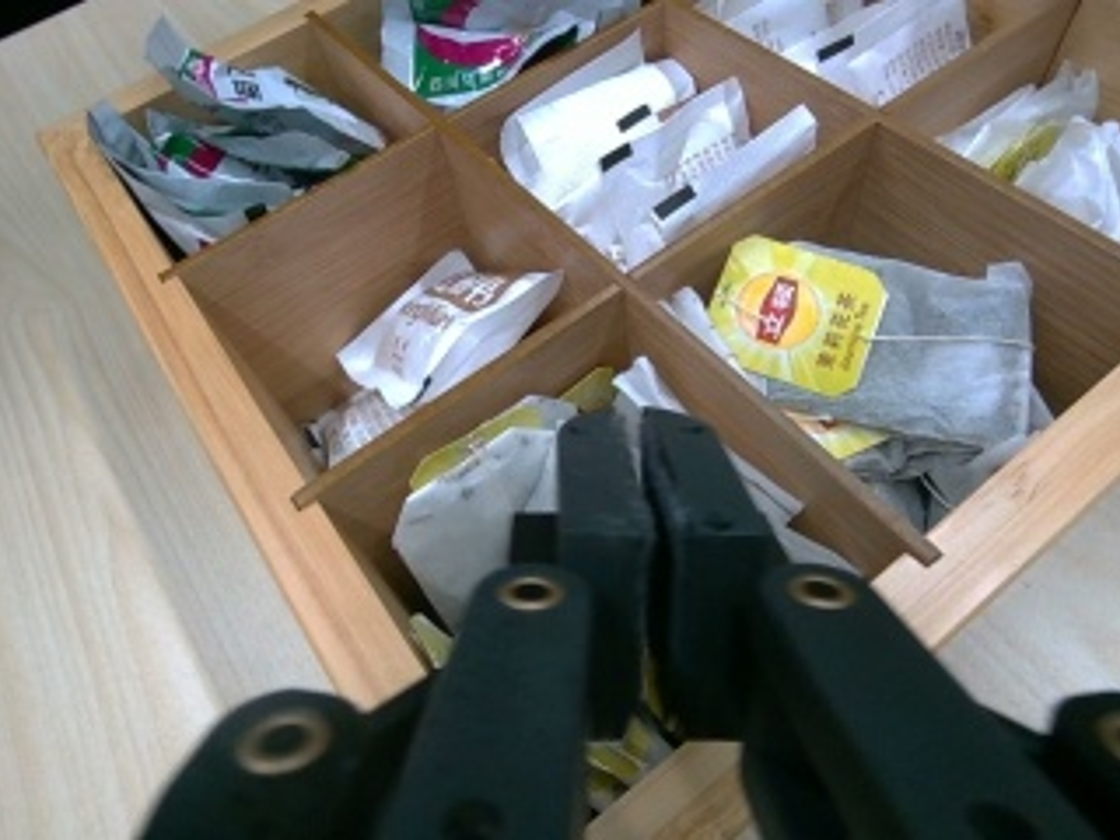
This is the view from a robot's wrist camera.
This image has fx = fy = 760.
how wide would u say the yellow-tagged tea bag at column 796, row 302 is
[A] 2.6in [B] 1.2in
B
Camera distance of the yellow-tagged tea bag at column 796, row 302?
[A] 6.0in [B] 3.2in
A
